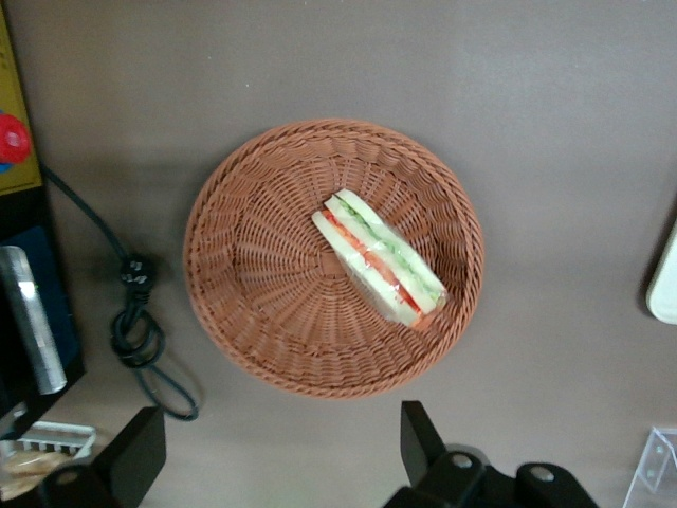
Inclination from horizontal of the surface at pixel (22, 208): 83°
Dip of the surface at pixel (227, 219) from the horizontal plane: 61°
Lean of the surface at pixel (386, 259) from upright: 43°
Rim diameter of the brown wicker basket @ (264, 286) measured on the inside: 27.3 cm
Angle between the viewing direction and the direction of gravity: 19°
